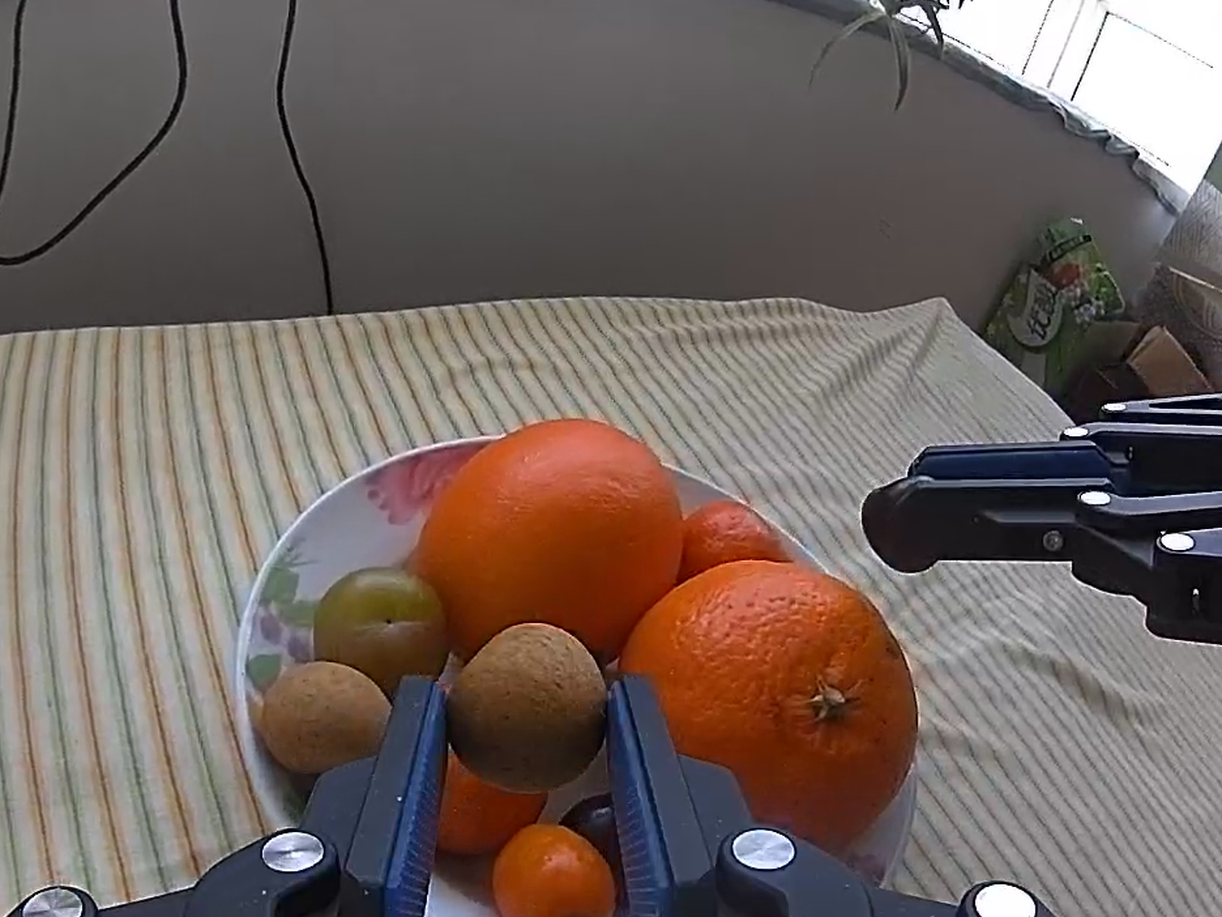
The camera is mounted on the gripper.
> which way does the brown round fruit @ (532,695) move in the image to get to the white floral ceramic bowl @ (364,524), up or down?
Up.
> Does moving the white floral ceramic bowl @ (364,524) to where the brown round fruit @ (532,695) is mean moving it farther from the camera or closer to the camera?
Closer.
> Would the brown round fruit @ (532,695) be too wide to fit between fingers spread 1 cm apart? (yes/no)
Yes.
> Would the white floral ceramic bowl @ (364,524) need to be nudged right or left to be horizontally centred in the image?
Right.
